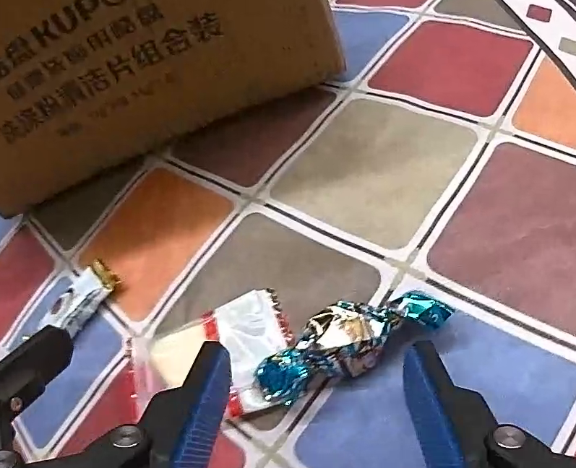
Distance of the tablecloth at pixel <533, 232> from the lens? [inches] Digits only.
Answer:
5.4
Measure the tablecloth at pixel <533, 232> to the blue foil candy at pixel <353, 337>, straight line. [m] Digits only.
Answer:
0.073
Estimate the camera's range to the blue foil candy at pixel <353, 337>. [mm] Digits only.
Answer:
124
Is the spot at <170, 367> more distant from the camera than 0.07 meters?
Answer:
Yep
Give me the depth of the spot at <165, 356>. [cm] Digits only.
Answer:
15.0
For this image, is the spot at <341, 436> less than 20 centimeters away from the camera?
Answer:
Yep
